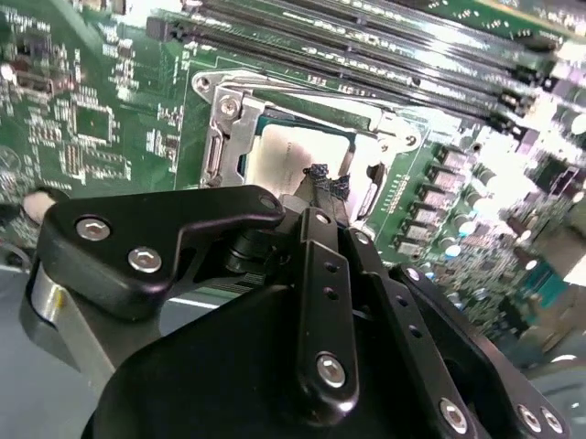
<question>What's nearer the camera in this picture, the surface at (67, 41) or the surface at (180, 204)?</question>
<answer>the surface at (180, 204)</answer>
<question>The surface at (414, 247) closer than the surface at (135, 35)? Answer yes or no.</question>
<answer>no</answer>
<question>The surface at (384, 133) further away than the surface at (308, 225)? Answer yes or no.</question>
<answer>yes</answer>
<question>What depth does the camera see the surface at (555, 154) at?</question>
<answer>around 169 mm</answer>
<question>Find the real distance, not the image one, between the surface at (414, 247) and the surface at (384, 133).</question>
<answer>around 64 mm</answer>
